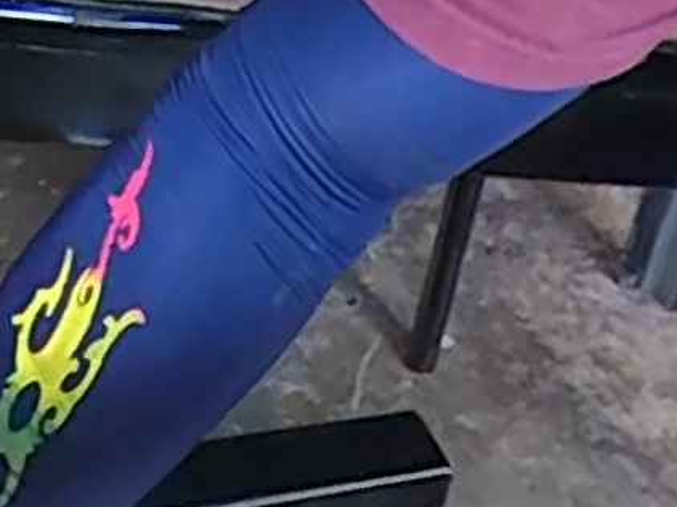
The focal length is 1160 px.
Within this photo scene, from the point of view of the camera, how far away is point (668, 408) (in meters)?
1.584

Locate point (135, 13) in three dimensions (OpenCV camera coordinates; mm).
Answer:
(-104, -123, 580)

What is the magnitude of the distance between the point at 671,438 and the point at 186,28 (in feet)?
3.672

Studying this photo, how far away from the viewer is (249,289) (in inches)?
14.14

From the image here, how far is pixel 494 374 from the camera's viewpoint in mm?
1591

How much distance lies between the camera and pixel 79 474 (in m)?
0.343

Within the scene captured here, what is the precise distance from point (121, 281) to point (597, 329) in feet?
4.714

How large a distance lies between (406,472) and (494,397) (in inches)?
37.68

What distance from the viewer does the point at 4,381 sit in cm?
33.6

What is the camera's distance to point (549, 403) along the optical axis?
154.3 centimetres

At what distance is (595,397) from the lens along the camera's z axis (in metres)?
1.572

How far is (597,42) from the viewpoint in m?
0.297

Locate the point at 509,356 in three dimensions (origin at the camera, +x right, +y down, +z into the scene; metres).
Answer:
(0.228, 0.139, 1.625)

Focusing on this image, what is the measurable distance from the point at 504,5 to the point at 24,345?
0.167 metres

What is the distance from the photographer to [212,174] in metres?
0.338

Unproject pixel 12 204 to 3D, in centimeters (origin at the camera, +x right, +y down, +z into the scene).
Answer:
(-49.6, -7.4, 171.5)
